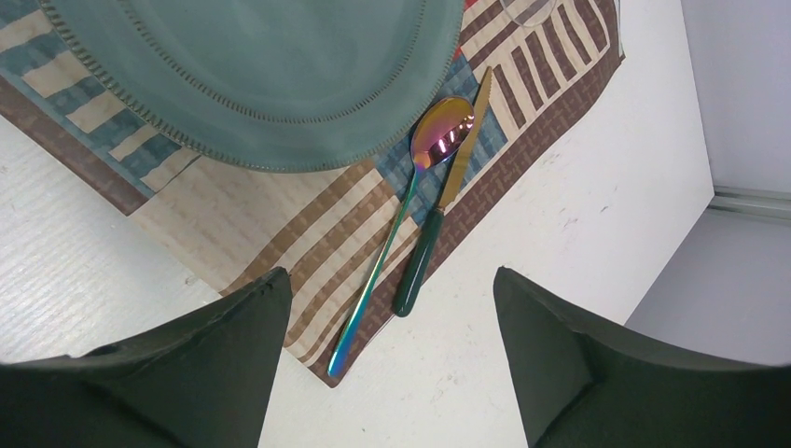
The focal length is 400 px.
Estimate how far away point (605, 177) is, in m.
0.41
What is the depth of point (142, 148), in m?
0.20
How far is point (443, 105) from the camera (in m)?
0.27
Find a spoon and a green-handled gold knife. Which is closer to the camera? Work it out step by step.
Spoon: pixel (443, 128), depth ≈ 26.9 cm
Green-handled gold knife: pixel (421, 257), depth ≈ 29.7 cm
Comparison: 26.9 < 29.7
Answer: spoon
